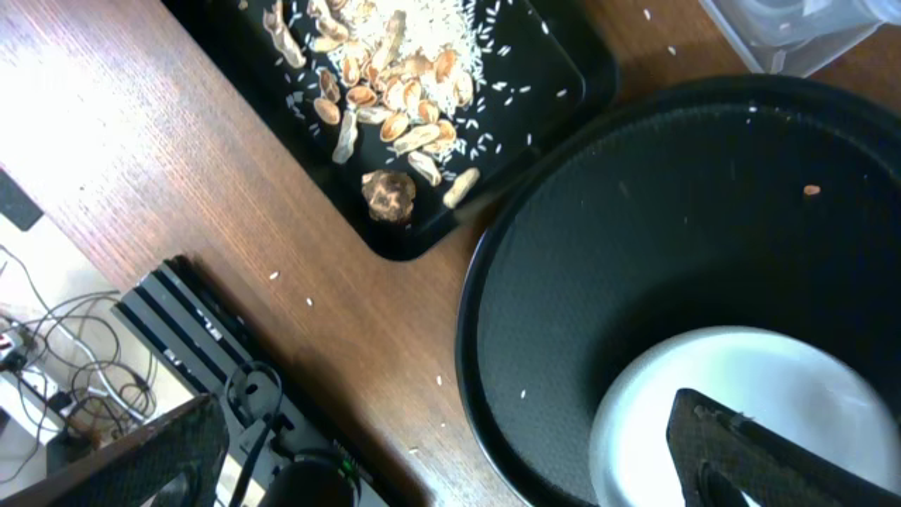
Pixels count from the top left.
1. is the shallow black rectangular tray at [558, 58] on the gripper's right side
yep
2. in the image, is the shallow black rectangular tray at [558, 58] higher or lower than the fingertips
higher
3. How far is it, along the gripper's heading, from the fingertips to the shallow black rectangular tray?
10.1 inches
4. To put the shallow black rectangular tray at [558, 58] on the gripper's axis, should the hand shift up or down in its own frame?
up
